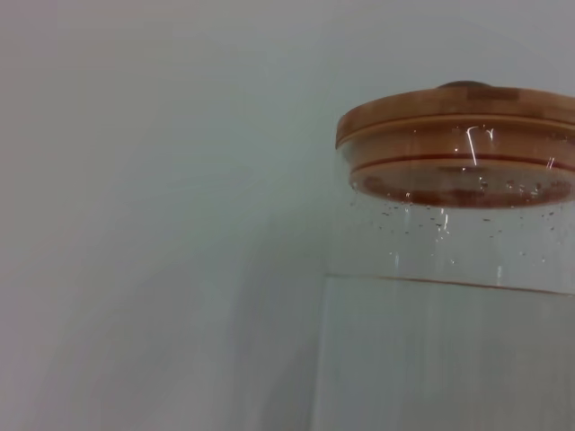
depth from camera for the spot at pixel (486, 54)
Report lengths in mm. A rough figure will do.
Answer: 459 mm
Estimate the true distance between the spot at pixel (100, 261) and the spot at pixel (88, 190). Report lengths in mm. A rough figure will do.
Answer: 53 mm
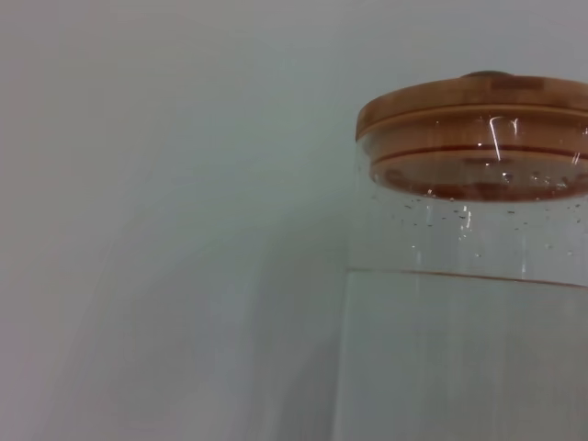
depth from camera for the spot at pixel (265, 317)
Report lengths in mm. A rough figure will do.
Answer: 405 mm
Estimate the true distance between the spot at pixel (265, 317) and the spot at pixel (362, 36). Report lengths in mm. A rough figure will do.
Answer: 233 mm
